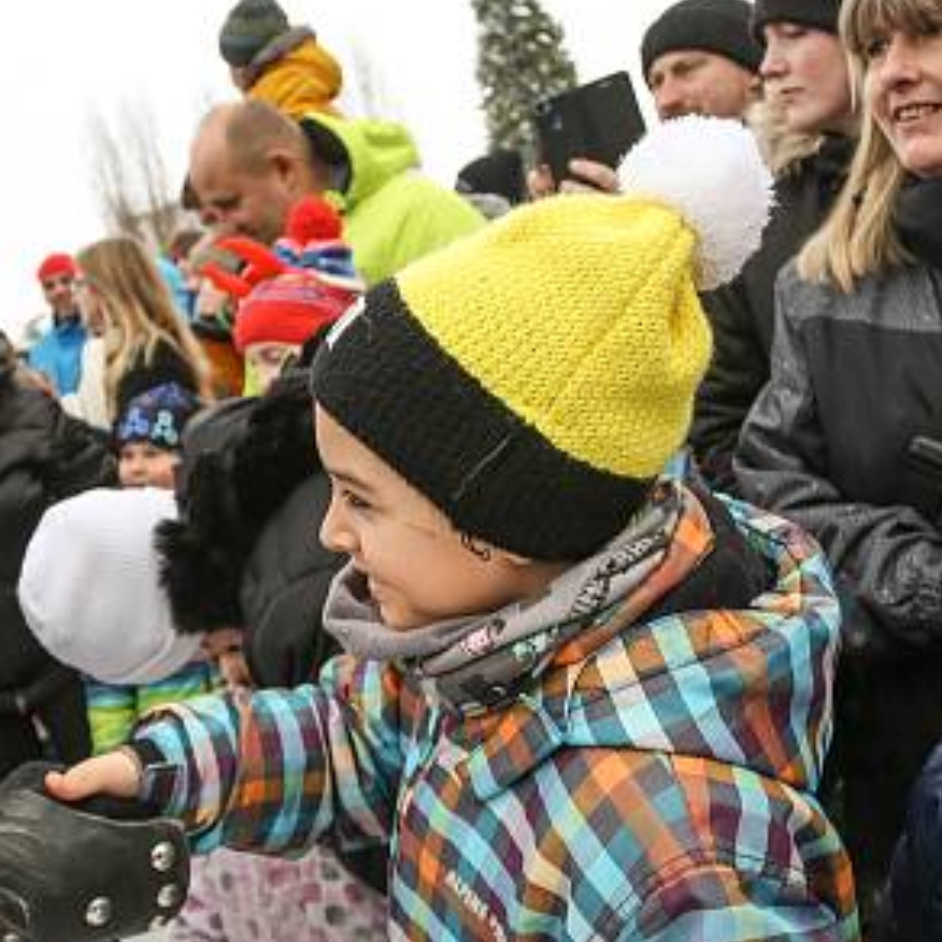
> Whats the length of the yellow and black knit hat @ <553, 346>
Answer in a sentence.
I'd say 12.5 in.
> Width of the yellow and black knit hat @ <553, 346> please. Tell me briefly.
Somewhere near 7.9 in.
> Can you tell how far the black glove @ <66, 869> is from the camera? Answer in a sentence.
I'd estimate 43.1 in.
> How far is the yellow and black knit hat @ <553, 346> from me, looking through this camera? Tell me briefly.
Somewhere near 42.7 in.
